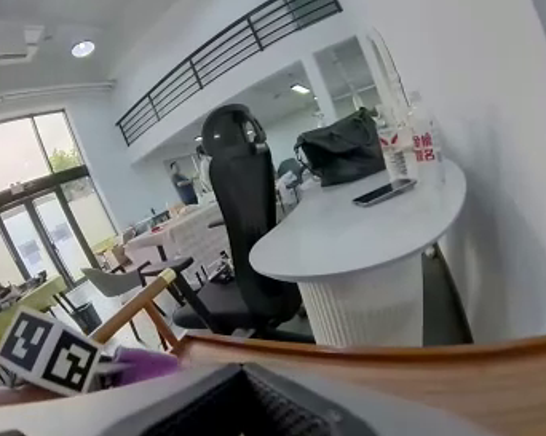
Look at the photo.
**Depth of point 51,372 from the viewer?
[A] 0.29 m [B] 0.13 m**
[B] 0.13 m

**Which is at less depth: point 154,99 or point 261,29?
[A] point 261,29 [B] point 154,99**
[A] point 261,29

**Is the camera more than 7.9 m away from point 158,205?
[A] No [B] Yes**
[A] No

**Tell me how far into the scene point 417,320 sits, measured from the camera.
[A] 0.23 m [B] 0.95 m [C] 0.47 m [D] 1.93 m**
[C] 0.47 m

